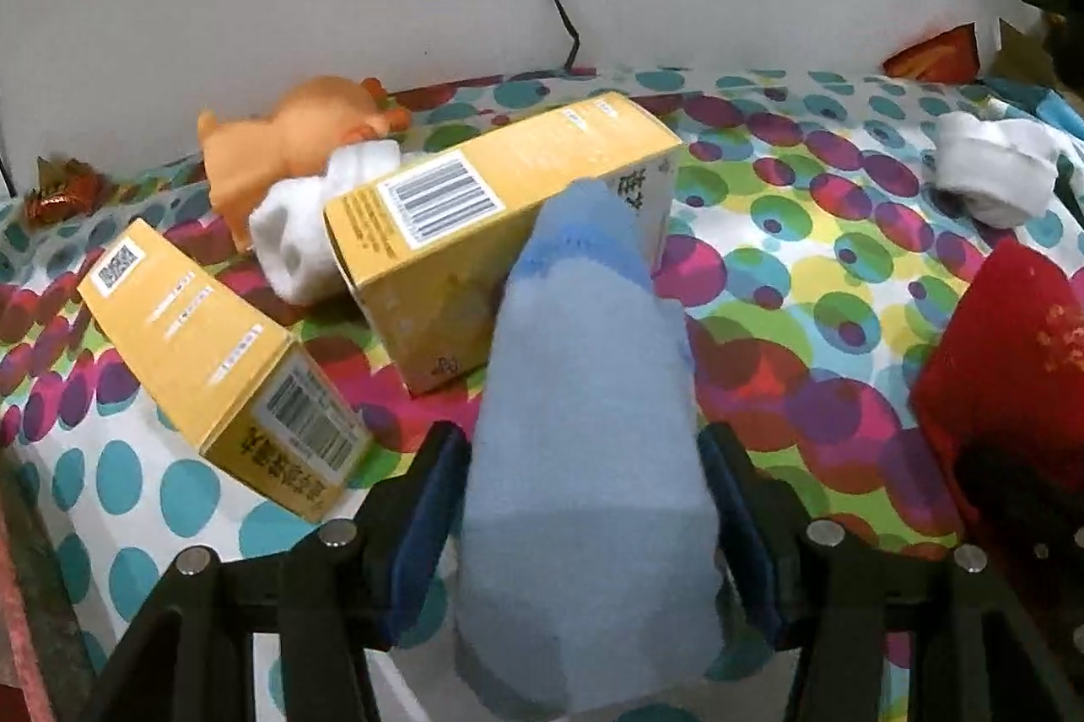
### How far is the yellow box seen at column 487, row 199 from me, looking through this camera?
~11.1 cm

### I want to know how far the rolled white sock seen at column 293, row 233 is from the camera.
~12.4 cm

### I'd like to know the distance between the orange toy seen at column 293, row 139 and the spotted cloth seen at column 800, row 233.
~18.4 cm

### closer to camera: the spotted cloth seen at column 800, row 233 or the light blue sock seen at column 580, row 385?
the light blue sock

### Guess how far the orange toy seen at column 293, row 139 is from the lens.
~15.5 cm

